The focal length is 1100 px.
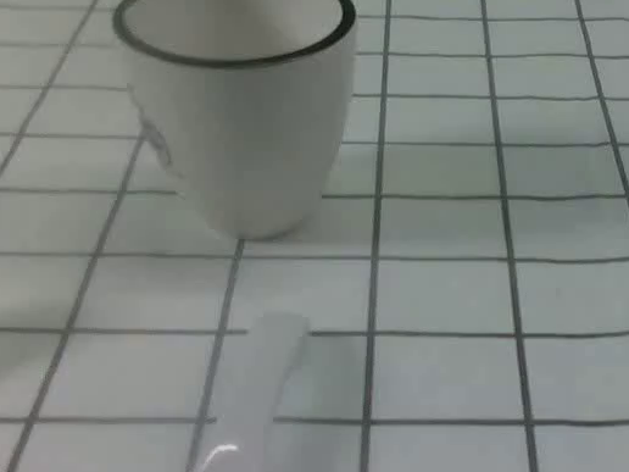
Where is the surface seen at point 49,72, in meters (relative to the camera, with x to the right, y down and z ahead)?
(-0.114, -0.071, 0.512)

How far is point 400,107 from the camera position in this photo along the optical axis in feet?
1.563

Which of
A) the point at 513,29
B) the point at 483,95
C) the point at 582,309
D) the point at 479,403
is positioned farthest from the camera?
the point at 513,29

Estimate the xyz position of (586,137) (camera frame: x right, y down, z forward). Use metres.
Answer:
(0.113, -0.042, 0.451)

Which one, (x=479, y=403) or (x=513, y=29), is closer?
(x=479, y=403)

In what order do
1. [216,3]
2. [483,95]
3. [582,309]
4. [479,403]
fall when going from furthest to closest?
[483,95]
[216,3]
[582,309]
[479,403]

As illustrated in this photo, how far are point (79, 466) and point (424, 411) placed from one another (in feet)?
0.318

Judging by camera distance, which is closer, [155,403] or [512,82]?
[155,403]

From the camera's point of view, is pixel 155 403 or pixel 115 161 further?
pixel 115 161

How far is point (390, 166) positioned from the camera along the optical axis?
1.439 feet

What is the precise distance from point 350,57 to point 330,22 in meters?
0.018

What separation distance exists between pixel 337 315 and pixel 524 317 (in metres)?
0.062

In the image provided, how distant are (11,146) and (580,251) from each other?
228 mm

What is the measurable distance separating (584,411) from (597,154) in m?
0.151

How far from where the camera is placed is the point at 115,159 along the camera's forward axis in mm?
451

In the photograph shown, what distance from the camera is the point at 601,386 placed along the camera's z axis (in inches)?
12.93

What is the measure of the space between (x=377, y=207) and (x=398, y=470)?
0.132 m

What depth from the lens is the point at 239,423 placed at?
0.325 m

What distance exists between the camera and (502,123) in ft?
1.520

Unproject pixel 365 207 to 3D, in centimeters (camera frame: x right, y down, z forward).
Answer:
(1.9, -1.1, 41.5)

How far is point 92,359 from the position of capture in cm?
35.4

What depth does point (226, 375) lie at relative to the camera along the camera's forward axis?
1.127ft

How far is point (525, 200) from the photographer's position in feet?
1.359
